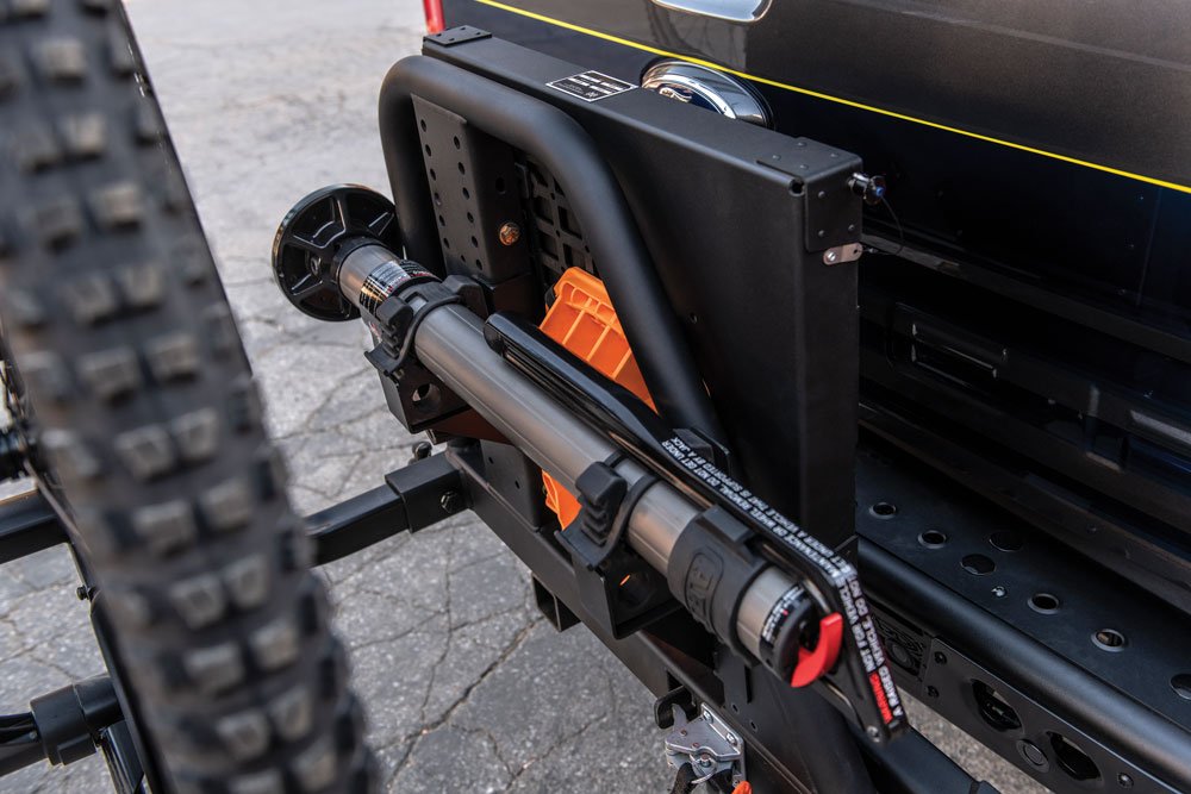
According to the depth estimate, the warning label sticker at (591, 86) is 5.7 feet from the camera.
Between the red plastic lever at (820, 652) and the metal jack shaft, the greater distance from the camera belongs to the metal jack shaft.
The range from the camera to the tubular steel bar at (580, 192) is 5.4 feet.
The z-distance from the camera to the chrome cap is 6.3 feet.
